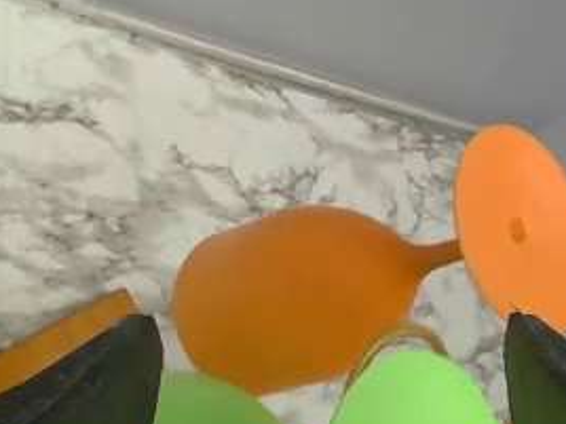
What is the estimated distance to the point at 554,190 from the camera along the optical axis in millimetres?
296

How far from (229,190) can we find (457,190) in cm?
41.2

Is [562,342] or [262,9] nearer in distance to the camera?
[562,342]

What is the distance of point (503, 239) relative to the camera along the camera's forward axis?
0.271m

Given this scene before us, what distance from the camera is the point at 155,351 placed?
146 millimetres

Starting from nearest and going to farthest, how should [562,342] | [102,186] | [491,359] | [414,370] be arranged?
1. [562,342]
2. [414,370]
3. [102,186]
4. [491,359]

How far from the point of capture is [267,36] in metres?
0.699

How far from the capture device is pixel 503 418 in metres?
0.826

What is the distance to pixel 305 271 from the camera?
11.57 inches

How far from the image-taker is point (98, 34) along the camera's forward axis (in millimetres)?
616

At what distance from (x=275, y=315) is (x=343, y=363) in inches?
1.24

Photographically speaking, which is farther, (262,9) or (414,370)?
(262,9)

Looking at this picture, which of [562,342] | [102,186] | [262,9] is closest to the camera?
[562,342]

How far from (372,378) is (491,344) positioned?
664 mm

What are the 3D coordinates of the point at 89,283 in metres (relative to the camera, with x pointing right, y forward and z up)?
(-0.126, 0.560, -0.048)

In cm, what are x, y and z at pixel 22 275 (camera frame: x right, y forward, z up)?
(-16.1, 53.2, -4.0)

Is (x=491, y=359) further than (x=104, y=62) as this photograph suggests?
Yes

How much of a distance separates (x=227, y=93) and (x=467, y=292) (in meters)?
0.330

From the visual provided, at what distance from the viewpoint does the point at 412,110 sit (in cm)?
85.1

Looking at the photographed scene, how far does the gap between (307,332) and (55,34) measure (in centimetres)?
38.0

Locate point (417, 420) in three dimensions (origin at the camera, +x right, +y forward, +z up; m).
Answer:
(0.036, 0.219, -0.056)

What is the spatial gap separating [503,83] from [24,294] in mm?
517

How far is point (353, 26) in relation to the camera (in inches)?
27.02
